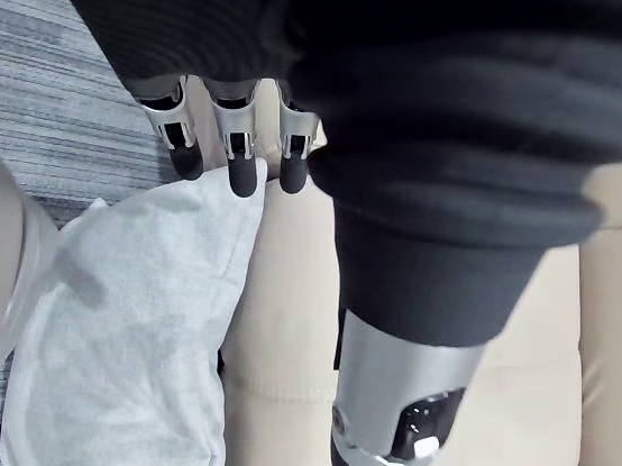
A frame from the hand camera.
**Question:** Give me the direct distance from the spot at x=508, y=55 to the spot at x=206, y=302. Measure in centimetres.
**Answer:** 27.9 centimetres

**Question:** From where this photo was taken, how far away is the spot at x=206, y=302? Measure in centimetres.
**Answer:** 28.7 centimetres

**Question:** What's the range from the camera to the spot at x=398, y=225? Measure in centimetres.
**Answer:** 6.1 centimetres

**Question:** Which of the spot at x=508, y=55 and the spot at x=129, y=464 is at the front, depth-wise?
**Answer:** the spot at x=508, y=55

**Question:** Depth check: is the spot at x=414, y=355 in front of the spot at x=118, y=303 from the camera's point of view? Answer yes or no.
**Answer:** yes

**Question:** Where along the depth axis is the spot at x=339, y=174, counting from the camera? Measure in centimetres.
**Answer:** 6.6 centimetres

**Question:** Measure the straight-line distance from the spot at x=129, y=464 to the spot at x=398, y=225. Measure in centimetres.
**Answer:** 36.4 centimetres

